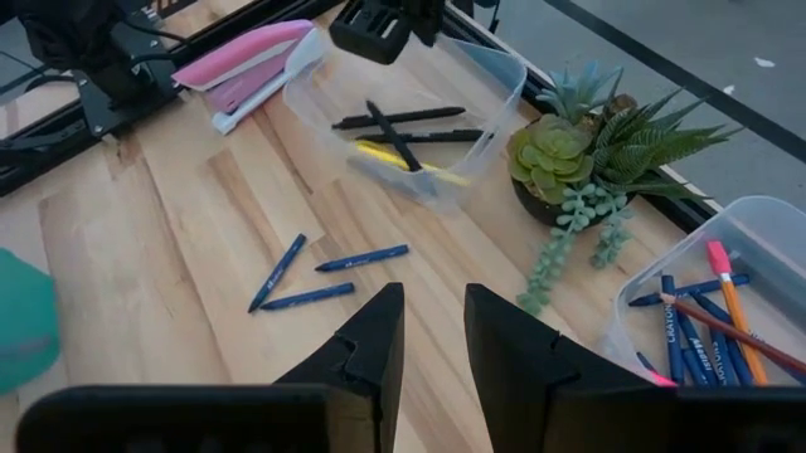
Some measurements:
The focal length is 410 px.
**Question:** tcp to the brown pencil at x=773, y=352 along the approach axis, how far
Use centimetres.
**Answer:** 13.5

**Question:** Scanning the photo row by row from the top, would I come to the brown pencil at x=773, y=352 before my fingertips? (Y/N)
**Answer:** N

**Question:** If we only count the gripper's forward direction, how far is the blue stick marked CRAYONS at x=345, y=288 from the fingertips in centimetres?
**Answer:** 22.9

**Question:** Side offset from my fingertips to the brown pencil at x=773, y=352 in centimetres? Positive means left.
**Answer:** -24.6

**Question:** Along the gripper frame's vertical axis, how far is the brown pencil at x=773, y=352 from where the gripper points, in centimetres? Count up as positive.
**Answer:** -12.2

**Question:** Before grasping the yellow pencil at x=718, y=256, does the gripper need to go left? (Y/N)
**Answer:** N

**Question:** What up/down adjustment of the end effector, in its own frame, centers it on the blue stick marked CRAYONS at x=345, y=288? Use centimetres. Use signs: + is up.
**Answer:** -12.4

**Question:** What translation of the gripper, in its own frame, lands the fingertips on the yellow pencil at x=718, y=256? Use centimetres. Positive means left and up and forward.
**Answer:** [-22.7, -7.0, 18.0]

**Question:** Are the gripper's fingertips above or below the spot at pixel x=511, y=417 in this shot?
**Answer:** above

